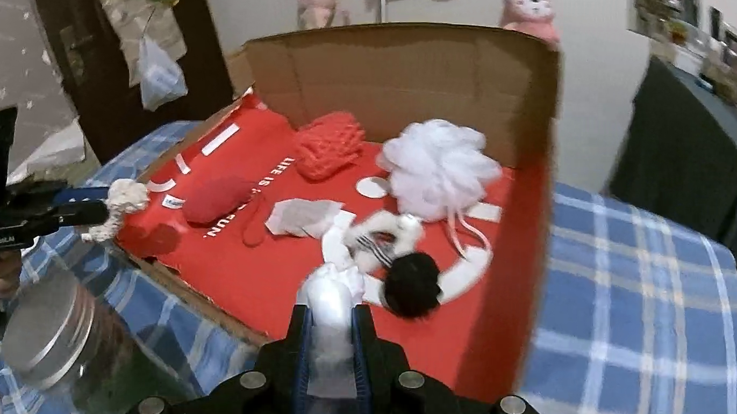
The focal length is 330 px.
To help someone find the black pom-pom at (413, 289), should I tell them to look right of the white cotton wad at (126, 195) in the image? yes
Which way, leftward or rightward in the camera's view, must the black pom-pom be slid to knock into the white cotton wad? leftward
